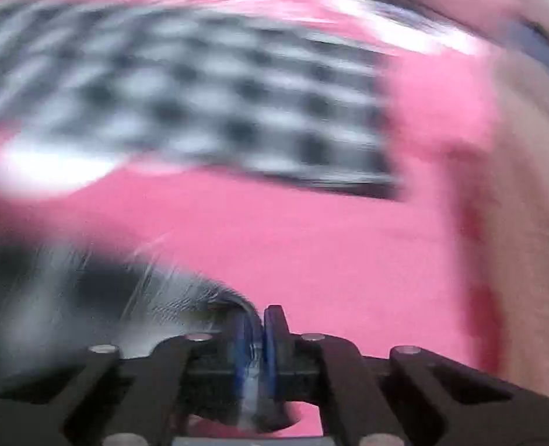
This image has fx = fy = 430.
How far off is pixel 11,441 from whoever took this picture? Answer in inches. about 2.1 inches
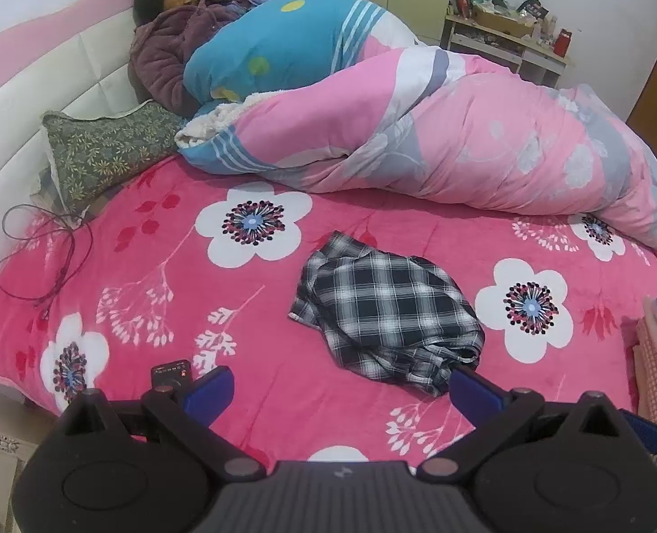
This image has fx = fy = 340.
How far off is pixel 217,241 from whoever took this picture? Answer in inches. about 26.8 inches
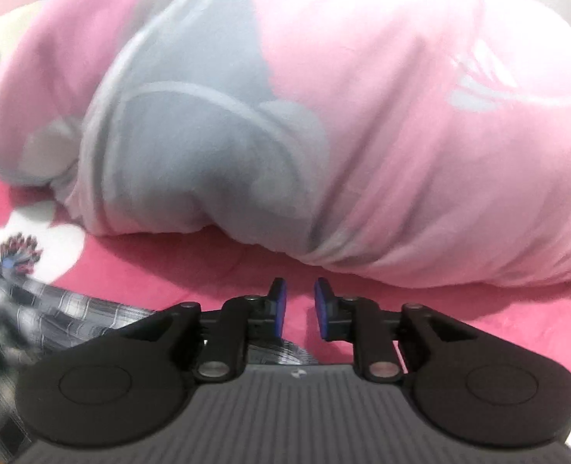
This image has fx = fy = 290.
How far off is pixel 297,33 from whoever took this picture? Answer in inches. about 3.7 inches
